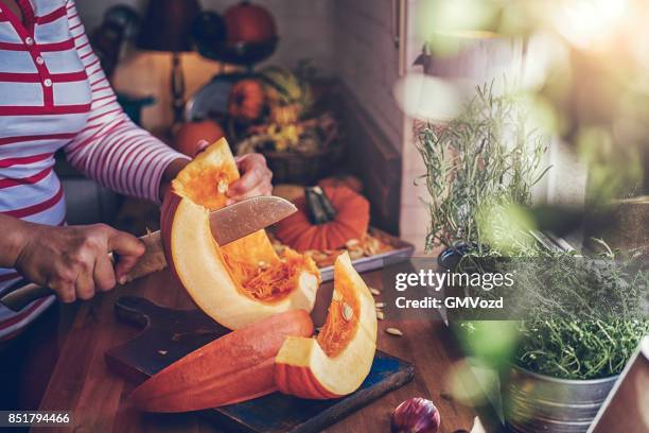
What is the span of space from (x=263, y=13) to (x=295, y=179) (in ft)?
3.09

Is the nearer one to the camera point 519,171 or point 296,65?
point 519,171

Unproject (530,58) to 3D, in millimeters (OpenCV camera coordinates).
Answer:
(414, -316, 1401)

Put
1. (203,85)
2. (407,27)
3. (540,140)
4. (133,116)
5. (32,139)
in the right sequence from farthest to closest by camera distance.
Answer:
(203,85) → (133,116) → (407,27) → (32,139) → (540,140)

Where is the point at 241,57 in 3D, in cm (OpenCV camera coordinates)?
(-33, -63, 279)

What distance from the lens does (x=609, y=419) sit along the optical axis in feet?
2.62

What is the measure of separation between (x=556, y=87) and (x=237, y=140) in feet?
4.73

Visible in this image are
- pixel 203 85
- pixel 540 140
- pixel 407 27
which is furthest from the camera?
pixel 203 85

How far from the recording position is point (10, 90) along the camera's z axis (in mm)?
1267

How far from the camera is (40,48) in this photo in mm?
1314

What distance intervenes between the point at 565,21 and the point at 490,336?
618mm

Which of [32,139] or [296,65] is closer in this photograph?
[32,139]

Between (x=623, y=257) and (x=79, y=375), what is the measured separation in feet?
2.86

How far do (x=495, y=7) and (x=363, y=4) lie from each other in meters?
0.93

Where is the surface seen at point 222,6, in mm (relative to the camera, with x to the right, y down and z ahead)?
(-464, -951, 3170)

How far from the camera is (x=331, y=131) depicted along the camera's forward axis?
242 centimetres

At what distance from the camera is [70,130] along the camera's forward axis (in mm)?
1381

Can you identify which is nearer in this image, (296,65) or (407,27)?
(407,27)

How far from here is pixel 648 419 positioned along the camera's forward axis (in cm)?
75

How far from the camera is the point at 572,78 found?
49.2 inches

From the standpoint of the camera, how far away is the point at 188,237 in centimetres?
105

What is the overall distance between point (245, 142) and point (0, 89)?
1.08 m

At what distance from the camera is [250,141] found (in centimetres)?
230
